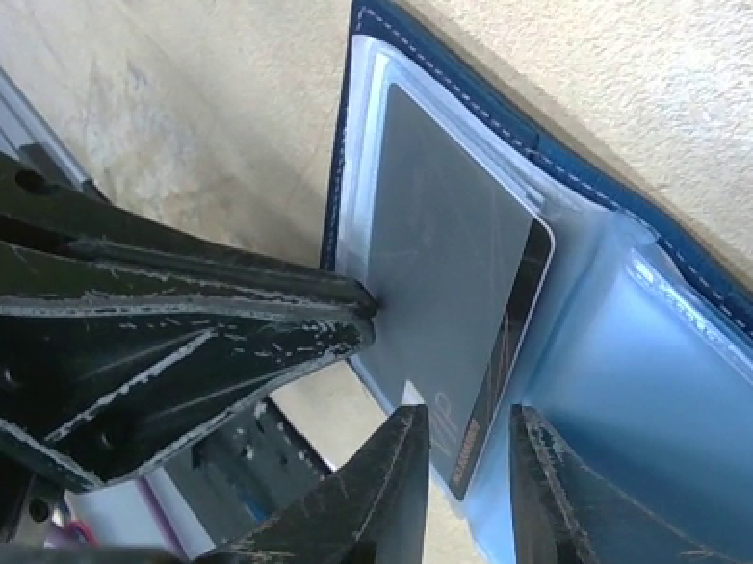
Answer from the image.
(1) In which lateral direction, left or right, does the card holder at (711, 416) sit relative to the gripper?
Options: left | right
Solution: right
